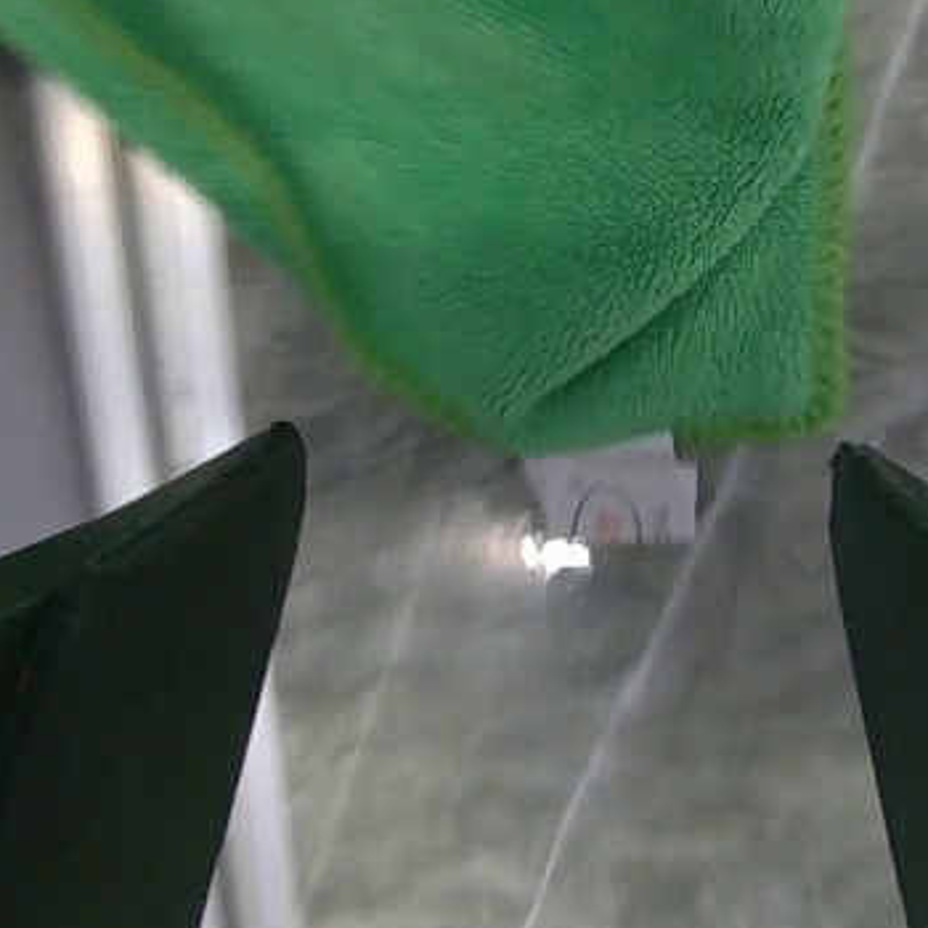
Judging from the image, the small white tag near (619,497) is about 2.5 cm long.
